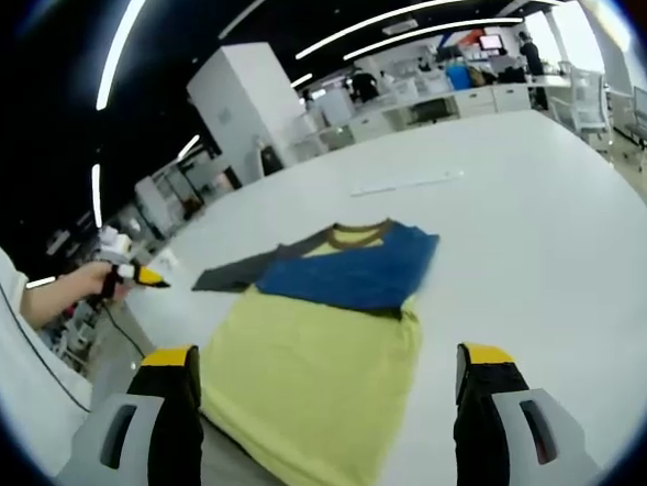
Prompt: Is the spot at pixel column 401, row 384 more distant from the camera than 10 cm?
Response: yes

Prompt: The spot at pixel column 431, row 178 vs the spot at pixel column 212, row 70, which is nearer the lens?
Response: spot at pixel column 431, row 178

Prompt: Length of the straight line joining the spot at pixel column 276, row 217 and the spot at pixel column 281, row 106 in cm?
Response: 286.5

